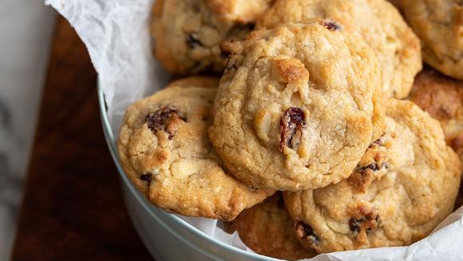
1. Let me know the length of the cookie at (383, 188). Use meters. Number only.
0.080
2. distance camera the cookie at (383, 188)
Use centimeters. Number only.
69.0
